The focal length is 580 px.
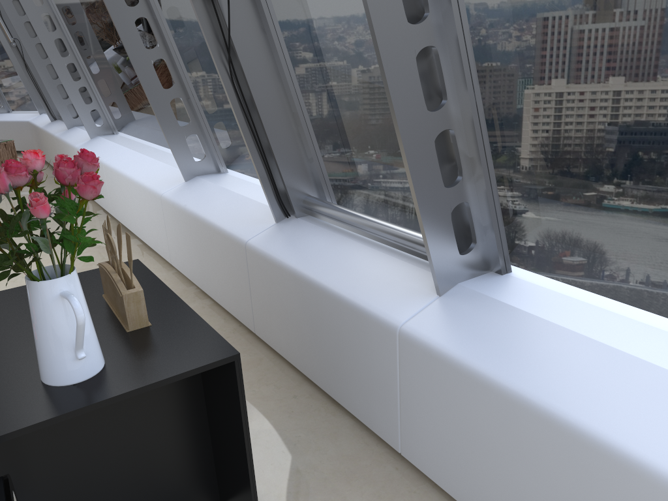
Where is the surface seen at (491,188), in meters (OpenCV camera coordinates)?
(0.59, -0.23, 2.18)

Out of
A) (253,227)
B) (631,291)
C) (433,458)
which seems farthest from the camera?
(253,227)

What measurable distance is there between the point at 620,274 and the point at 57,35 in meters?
7.03

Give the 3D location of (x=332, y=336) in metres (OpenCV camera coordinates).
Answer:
(-0.01, 0.39, 2.64)

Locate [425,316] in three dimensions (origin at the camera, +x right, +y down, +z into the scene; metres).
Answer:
(0.35, 0.25, 2.19)

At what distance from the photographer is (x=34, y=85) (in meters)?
9.52

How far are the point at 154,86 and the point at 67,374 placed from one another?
321 centimetres

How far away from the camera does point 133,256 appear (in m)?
5.10

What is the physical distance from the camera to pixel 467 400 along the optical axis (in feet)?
6.35

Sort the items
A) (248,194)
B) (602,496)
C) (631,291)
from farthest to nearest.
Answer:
(248,194), (631,291), (602,496)

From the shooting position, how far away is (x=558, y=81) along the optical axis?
171cm

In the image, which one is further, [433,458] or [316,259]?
[316,259]

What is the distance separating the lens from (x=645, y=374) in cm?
165

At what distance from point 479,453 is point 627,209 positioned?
3.02 feet

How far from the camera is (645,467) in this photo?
4.68 ft

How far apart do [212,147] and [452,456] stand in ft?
10.6

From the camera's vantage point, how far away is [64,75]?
7002 millimetres

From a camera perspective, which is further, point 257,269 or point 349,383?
point 257,269

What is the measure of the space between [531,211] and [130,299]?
4.55 feet

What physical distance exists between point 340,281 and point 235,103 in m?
1.14

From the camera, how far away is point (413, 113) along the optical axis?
1.95 meters

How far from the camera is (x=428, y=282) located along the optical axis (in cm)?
237

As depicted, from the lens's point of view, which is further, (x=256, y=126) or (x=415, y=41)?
(x=256, y=126)
